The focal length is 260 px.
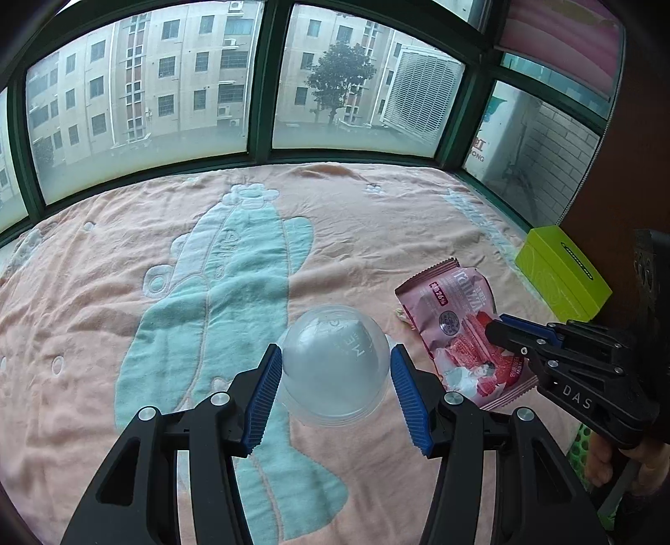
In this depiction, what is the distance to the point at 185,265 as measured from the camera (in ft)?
0.94

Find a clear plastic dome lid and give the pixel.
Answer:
[332, 369]

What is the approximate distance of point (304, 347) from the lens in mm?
122

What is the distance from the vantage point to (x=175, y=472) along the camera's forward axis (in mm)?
55

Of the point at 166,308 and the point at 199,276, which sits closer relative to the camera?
the point at 166,308

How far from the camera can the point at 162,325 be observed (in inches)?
8.87

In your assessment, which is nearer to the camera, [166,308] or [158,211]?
[166,308]

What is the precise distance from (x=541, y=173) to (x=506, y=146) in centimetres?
29.4

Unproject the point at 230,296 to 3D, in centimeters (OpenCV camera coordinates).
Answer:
(-11.3, 1.2, 26.6)

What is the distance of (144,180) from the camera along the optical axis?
0.41 metres

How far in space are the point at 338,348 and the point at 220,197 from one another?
0.39m

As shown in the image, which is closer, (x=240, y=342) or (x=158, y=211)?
(x=240, y=342)

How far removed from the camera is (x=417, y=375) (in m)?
0.09

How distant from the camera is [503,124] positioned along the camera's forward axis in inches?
27.83

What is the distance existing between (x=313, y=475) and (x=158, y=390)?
15.5 centimetres

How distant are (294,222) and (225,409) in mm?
341

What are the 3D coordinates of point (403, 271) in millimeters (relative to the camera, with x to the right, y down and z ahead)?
(96, -19, 349)

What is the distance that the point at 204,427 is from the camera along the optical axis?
61 millimetres
